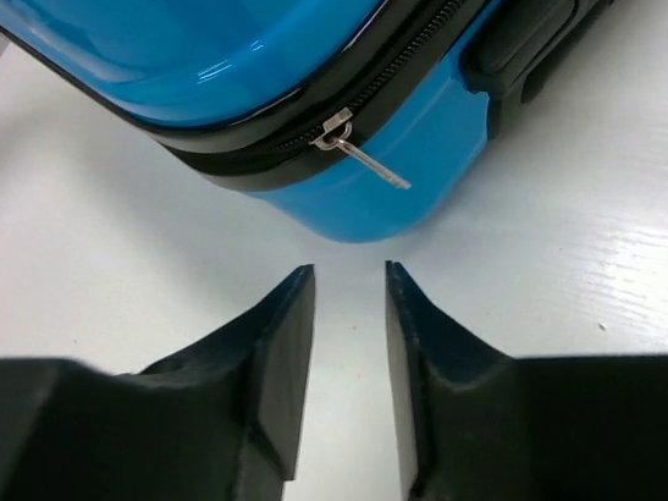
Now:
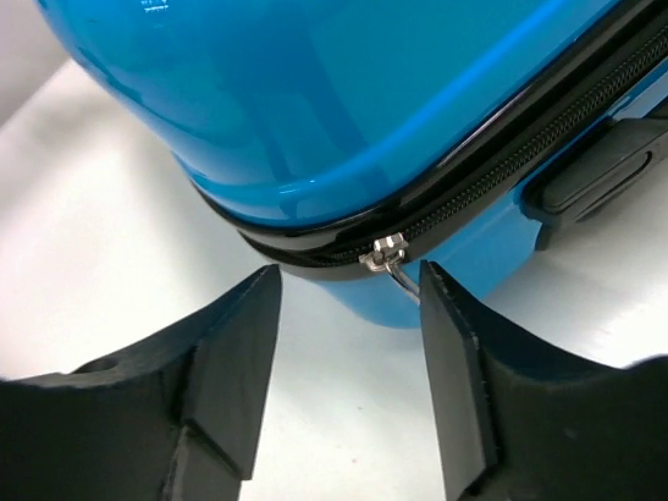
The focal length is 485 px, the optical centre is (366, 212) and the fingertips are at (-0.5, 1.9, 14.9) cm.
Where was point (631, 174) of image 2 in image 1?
[563, 24]
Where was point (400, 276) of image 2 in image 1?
[358, 153]
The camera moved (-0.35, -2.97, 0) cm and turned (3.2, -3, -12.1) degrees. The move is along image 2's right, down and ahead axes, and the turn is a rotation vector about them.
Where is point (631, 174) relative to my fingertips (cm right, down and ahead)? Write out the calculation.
Match in image 1: (563, 24)
Lens distortion: small
Corrected for the turn = (563, 24) rotated by (-3.2, 3, 12.1) degrees = (622, 98)
Parallax in y = 98 − 174 = -76 px
Pixels from centre = 98 − 212 = -114 px
Depth = (focal length × move down − pixels from centre × move ahead) ÷ parallax = (485 × (-2.97) − (-114) × 0) ÷ (-76) = (-1440.45 − 0) ÷ (-76) = -1440.45 ÷ (-76) = 19.0 cm
Right of the camera ≈ 10.6 cm
Down from the camera ≈ -1.5 cm
Offset = (right, down, depth) − fingertips = (10.6, -1.5, 19.0) − (-0.5, 1.9, 14.9) = (11.1, -3.4, 4.1) cm
Between the fingers? no
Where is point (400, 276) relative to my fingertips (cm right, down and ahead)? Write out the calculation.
Match in image 1: (358, 153)
Lens distortion: small
Corrected for the turn = (358, 153) rotated by (-3.2, 3, 12.1) degrees = (393, 182)
Parallax in y = 182 − 276 = -94 px
Pixels from centre = 182 − 212 = -30 px
Depth = (focal length × move down − pixels from centre × move ahead) ÷ parallax = (485 × (-2.97) − (-30) × 0) ÷ (-94) = (-1440.45 − 0) ÷ (-94) = -1440.45 ÷ (-94) = 15.3 cm
Right of the camera = (x − centre x) × depth ÷ focal length = (400 − 366) × 15.3 ÷ 485 = 1.1 cm
Down from the camera = (y − centre y) × depth ÷ focal length = (276 − 212) × 15.3 ÷ 485 = 2.0 cm
Offset = (right, down, depth) − fingertips = (1.1, 2.0, 15.3) − (-0.5, 1.9, 14.9) = (1.6, 0.1, 0.4) cm
Between the fingers? yes
